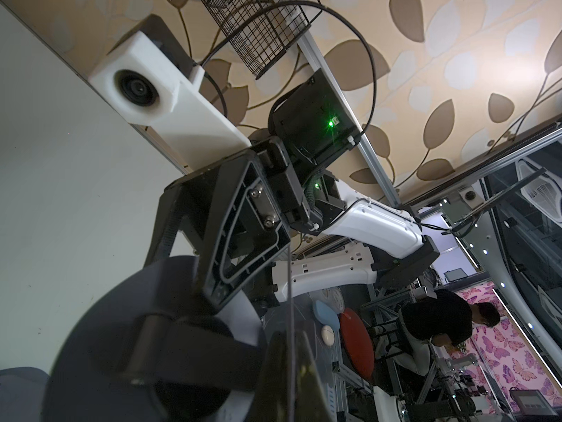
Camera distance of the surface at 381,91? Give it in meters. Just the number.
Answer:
0.545
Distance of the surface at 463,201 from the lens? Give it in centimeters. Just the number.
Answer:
64.6
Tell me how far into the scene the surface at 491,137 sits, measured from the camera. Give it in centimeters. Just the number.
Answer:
58.5
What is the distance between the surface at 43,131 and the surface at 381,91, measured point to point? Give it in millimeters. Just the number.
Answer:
659
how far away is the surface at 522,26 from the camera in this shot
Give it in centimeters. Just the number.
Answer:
45.7
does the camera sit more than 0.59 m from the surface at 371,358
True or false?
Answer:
true
